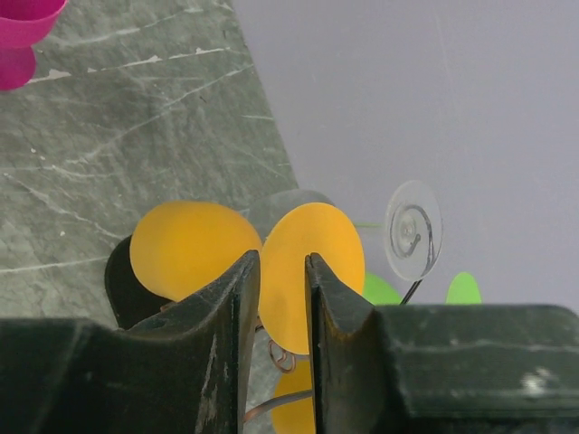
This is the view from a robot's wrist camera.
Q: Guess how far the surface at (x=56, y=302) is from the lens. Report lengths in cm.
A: 38.4
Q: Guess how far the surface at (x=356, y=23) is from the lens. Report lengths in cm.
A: 43.6
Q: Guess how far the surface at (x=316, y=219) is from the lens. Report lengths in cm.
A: 17.8
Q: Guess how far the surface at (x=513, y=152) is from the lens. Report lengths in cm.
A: 37.8
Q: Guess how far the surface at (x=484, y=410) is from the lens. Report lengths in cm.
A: 2.9
